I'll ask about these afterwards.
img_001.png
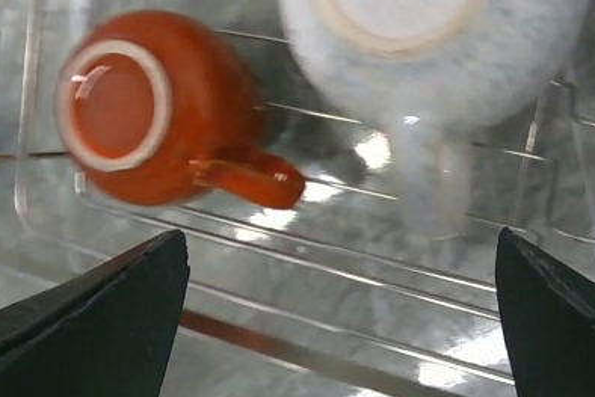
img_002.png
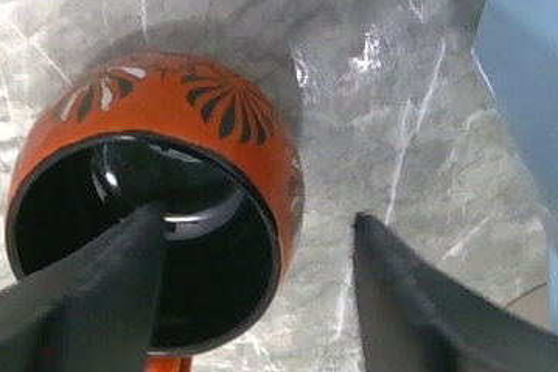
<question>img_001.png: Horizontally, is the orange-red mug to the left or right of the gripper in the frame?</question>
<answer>left</answer>
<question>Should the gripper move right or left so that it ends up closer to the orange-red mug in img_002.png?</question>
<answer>left</answer>
